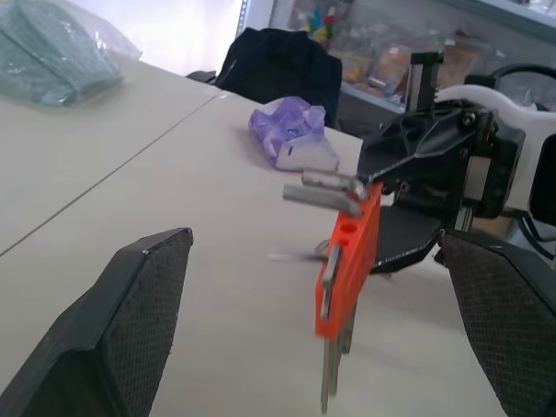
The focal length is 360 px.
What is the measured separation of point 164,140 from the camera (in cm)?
41.0

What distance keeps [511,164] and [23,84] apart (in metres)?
0.439

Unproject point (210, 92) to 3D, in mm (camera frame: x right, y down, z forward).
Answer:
(-117, -203, 636)

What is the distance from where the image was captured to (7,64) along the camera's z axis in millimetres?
374

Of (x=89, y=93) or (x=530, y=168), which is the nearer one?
(x=530, y=168)

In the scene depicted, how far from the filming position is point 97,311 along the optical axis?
0.199ft

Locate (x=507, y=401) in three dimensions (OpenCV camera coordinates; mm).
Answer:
(45, 38, 69)

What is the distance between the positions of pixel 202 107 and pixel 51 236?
362 mm

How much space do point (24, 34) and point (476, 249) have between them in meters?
0.491

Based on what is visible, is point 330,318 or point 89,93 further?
point 89,93

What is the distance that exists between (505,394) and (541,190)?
121 millimetres

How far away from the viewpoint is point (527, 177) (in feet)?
0.529

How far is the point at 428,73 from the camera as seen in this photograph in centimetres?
15.3

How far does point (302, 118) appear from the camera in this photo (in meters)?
0.477

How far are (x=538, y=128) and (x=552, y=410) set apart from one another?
139 mm

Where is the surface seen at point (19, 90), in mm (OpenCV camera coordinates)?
(-267, -122, 375)

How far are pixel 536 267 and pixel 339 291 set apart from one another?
40 mm

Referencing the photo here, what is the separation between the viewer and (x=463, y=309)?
8.7cm

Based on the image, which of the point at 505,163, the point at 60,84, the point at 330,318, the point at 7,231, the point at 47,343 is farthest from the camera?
the point at 60,84

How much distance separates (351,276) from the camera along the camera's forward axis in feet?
0.307

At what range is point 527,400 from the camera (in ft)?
0.210

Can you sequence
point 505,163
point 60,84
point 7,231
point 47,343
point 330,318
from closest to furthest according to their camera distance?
point 47,343, point 330,318, point 505,163, point 7,231, point 60,84

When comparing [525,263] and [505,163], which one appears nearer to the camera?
[525,263]
